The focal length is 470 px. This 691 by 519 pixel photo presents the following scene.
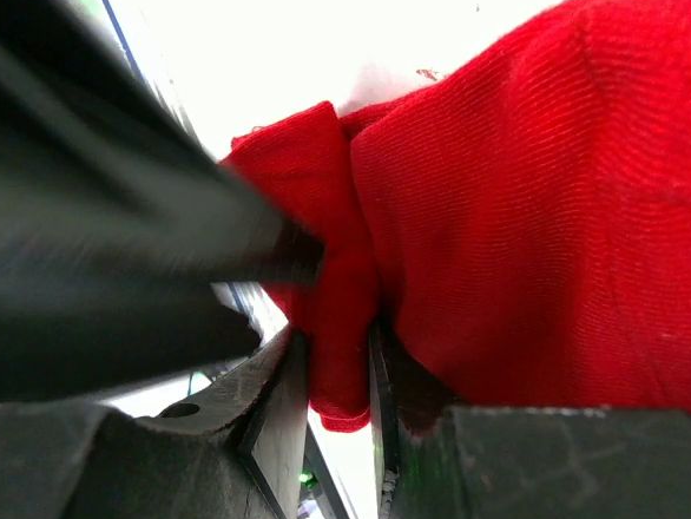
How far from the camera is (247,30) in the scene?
0.506 feet

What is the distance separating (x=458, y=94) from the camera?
77 millimetres

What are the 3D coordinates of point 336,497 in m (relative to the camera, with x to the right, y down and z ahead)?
(-0.007, 0.197, 0.379)

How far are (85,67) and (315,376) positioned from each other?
0.092 metres

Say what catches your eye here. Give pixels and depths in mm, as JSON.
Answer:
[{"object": "red sock", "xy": [537, 221], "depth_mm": 74}]

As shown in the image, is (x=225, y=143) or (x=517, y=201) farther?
(x=225, y=143)

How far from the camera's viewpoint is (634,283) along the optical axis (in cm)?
6.2

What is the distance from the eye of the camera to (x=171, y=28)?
231 millimetres

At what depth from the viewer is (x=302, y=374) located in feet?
0.388

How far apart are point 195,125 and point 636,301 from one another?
0.259m

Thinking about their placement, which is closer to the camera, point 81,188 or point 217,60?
point 81,188

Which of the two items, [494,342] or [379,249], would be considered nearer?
[494,342]

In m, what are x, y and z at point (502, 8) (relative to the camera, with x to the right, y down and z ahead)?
(0.024, -0.038, 0.070)

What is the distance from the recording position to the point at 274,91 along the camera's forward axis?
0.156 meters

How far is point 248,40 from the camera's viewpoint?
15.7cm

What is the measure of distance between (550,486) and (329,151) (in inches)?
3.84

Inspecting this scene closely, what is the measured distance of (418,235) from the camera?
0.102 m
